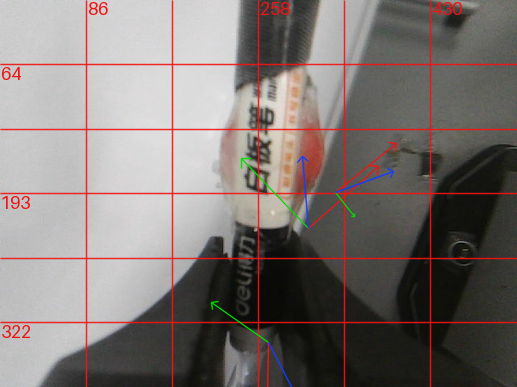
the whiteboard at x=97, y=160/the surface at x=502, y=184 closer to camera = whiteboard at x=97, y=160
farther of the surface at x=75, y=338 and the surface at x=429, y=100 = surface at x=429, y=100
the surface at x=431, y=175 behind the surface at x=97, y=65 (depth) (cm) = 70
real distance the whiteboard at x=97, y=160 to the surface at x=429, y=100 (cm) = 88
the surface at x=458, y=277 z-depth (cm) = 78
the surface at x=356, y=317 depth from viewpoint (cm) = 8
